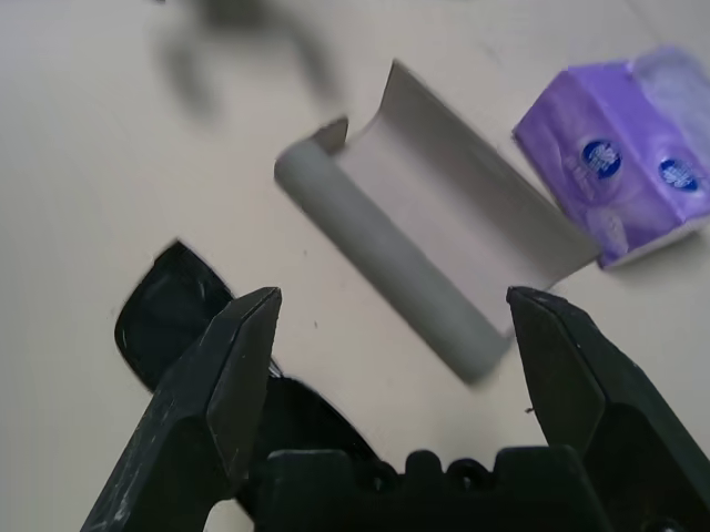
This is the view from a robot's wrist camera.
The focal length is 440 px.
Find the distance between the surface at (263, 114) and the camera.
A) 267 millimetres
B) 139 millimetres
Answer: A
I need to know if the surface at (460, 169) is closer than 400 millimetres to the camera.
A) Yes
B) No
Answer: A
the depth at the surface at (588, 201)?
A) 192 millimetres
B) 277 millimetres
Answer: B
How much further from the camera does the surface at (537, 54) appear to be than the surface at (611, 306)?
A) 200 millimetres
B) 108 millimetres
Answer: B
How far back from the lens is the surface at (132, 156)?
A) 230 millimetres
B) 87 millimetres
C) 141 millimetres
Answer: A
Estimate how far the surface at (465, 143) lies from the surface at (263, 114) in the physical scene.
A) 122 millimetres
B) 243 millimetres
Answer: A
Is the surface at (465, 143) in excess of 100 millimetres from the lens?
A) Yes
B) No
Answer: A
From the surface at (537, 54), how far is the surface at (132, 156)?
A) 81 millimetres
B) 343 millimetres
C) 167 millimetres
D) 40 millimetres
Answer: B
